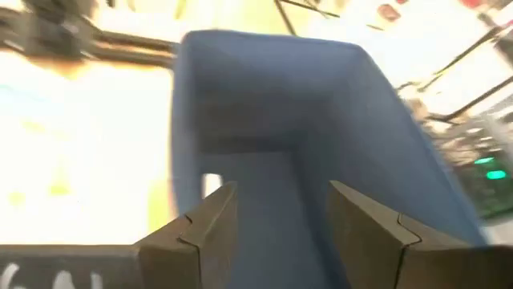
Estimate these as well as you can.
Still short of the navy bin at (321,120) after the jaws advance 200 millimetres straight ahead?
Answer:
yes
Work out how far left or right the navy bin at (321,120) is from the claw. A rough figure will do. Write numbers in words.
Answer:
right one hundred four millimetres
